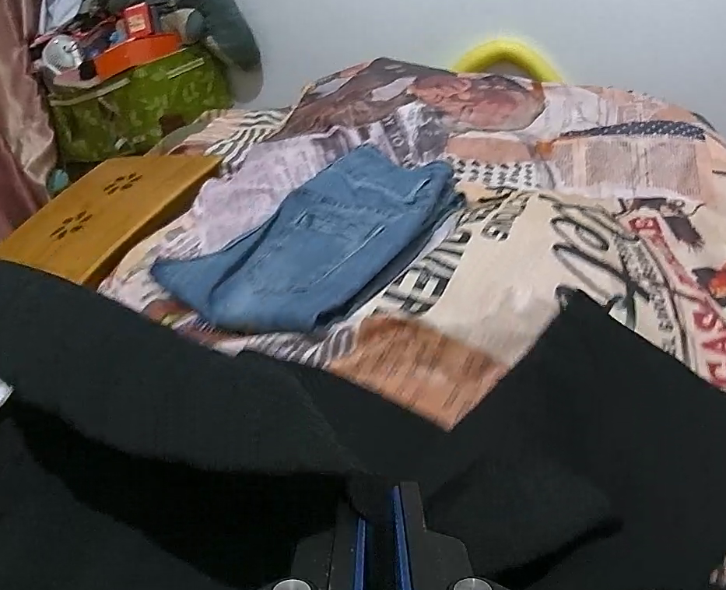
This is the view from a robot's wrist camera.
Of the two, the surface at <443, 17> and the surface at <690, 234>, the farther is the surface at <443, 17>.
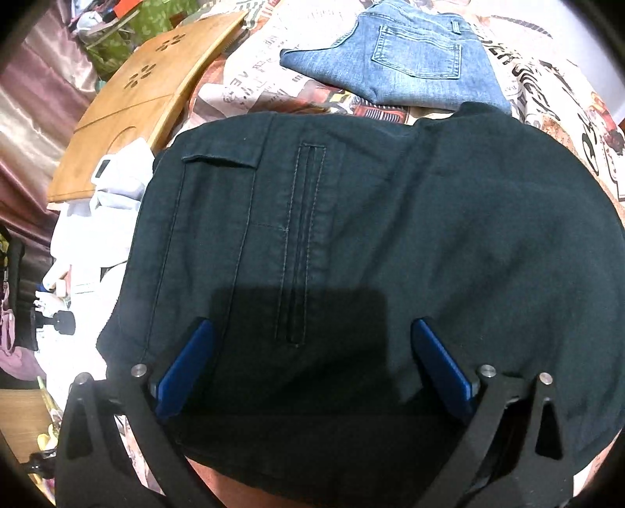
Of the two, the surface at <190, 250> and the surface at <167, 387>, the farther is the surface at <190, 250>.
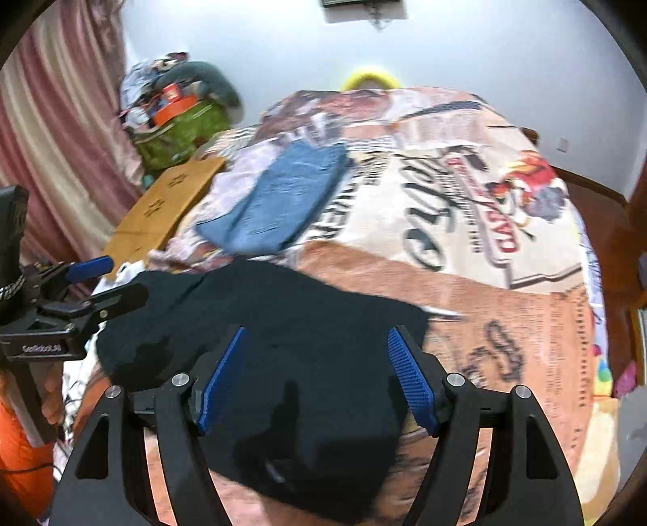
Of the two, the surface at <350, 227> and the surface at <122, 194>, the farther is the surface at <122, 194>.
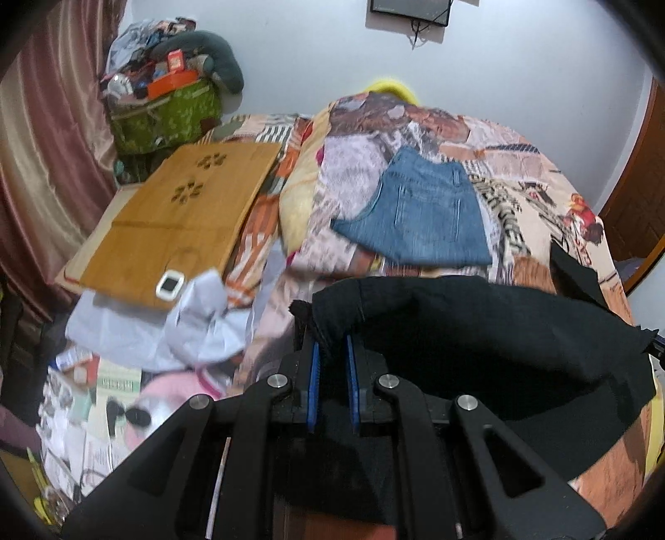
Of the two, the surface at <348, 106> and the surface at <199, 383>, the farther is the surface at <348, 106>.
